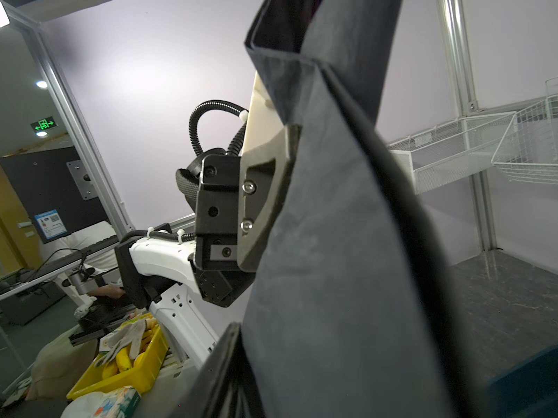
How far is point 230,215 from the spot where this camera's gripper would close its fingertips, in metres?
0.076

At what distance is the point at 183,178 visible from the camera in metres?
0.226

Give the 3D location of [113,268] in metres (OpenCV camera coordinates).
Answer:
(-0.527, 0.175, 0.757)

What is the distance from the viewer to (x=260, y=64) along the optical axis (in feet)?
0.288

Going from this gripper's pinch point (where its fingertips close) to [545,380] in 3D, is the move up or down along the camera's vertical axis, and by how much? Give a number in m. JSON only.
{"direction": "down", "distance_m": 0.203}

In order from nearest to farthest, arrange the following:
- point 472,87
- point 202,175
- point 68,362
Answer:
1. point 202,175
2. point 472,87
3. point 68,362

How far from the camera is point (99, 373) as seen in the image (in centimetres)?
70.5

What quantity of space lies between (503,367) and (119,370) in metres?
0.925

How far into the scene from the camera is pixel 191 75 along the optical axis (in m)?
0.614

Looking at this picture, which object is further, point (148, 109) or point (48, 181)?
point (48, 181)

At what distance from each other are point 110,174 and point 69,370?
1.304 metres

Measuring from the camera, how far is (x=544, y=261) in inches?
23.81

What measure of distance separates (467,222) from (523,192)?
0.163m

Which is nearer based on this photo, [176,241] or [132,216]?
[176,241]

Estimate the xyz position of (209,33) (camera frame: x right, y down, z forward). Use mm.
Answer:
(-181, -427, 597)

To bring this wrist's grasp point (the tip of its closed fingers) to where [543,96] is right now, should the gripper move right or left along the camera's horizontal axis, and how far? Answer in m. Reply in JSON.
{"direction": "right", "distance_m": 0.572}

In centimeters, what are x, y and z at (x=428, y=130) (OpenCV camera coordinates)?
(43.2, -21.4, 66.7)

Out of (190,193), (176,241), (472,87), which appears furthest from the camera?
(472,87)

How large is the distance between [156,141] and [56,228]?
37.5 cm

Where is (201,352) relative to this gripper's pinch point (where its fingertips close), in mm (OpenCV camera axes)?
(-131, 178, 307)

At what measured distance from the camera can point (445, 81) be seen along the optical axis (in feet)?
2.169

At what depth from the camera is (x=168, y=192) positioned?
0.671 m

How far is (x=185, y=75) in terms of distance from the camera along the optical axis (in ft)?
2.011

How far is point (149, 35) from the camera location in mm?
589

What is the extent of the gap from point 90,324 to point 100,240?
606 mm

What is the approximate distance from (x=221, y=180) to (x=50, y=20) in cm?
79.1

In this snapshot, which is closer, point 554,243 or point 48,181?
point 554,243
